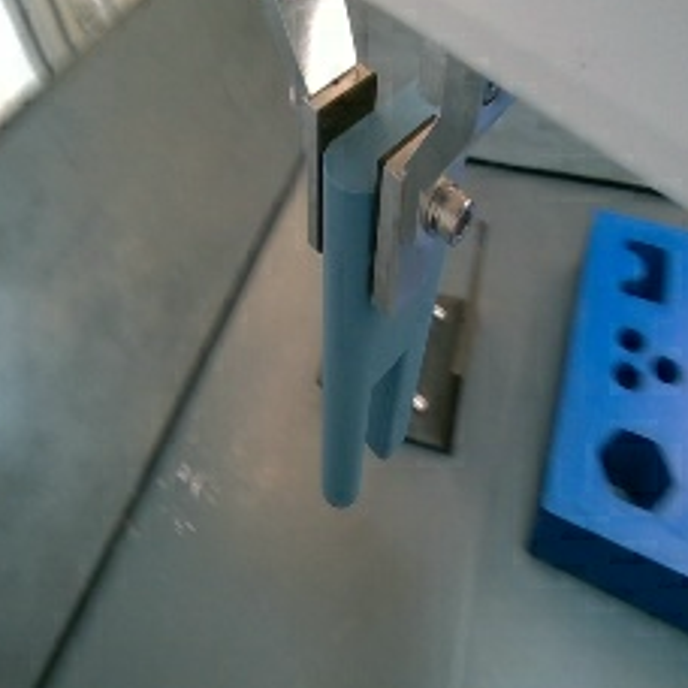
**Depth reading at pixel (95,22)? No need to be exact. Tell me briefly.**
Relative to the camera, pixel (95,22) sits at a depth of 45 cm.

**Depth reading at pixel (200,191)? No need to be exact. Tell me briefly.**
Relative to the camera, pixel (200,191) sits at a depth of 46 cm.

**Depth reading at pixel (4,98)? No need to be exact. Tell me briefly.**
Relative to the camera, pixel (4,98) sits at a depth of 45 cm.

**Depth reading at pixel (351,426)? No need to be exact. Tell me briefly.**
Relative to the camera, pixel (351,426) sits at a depth of 19 cm.

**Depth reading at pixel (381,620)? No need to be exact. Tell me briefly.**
Relative to the camera, pixel (381,620) sits at a depth of 31 cm.

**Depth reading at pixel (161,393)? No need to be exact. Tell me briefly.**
Relative to the camera, pixel (161,393) sits at a depth of 39 cm.

